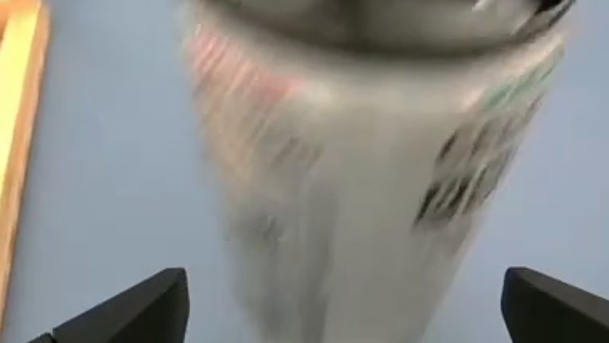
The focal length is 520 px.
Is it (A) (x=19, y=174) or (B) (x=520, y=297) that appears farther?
(A) (x=19, y=174)

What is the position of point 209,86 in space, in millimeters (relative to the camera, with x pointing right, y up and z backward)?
(-12, 11, -68)

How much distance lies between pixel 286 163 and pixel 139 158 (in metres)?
0.197

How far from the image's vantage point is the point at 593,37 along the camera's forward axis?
357mm

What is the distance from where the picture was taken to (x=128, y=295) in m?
0.088

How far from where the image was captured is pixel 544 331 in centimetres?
9.0

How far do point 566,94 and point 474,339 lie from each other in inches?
7.11

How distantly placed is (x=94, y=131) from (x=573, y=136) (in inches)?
9.99

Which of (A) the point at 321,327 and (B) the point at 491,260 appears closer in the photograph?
(A) the point at 321,327

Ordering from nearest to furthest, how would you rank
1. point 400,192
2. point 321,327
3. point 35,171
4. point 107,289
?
point 400,192 → point 321,327 → point 107,289 → point 35,171

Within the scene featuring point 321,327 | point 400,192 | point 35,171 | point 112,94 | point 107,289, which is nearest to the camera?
point 400,192

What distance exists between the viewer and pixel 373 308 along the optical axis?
0.090 metres

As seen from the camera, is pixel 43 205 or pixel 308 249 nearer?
pixel 308 249

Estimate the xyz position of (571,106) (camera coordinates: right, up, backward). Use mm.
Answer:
(155, 38, -303)

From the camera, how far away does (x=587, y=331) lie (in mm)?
79

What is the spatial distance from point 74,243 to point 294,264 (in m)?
0.162

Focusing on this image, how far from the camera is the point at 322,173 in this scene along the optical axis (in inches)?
2.58

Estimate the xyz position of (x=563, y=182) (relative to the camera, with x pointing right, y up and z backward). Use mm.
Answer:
(130, -6, -260)

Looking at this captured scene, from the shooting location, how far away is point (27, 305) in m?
0.192

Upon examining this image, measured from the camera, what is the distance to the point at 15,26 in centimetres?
28.3

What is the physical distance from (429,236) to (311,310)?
1.07 inches

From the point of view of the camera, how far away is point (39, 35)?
283 millimetres

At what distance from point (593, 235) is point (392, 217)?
208 mm
